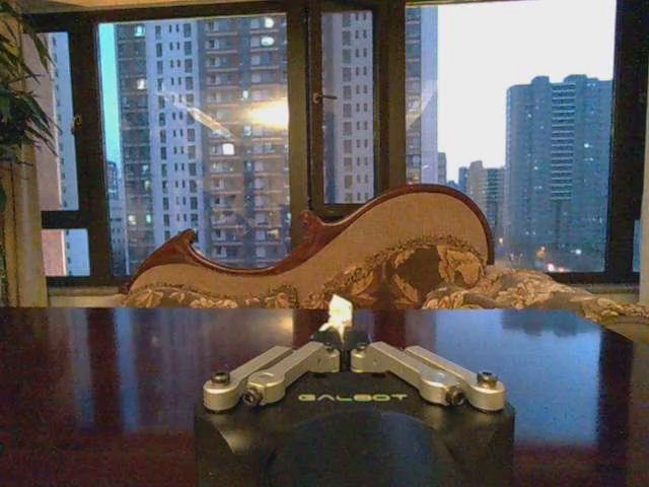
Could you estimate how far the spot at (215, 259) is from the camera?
Looks like 257.6 cm.
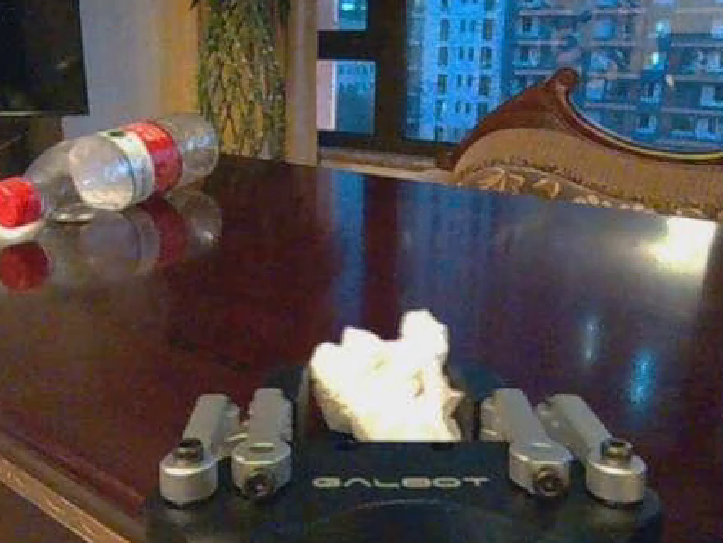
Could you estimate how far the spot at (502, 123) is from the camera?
Looks like 168.3 cm.
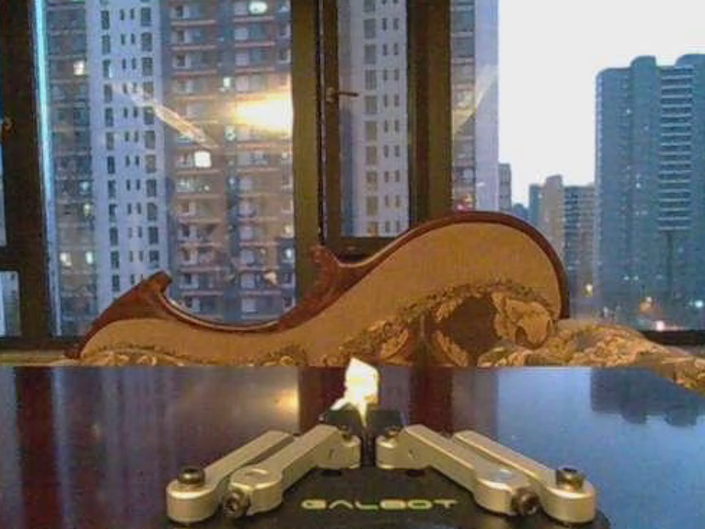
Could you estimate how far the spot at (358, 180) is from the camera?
Looks like 253.4 cm.
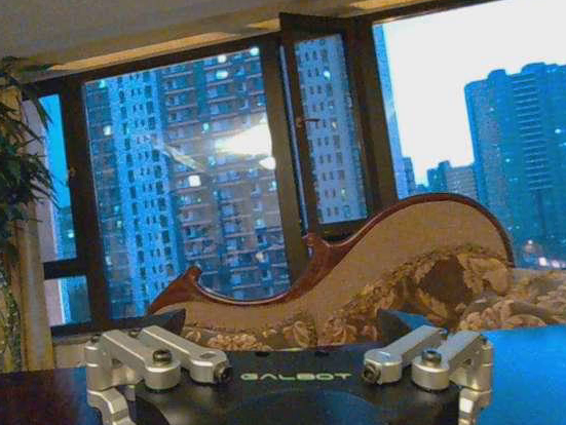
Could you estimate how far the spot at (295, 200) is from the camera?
Looks like 252.7 cm.
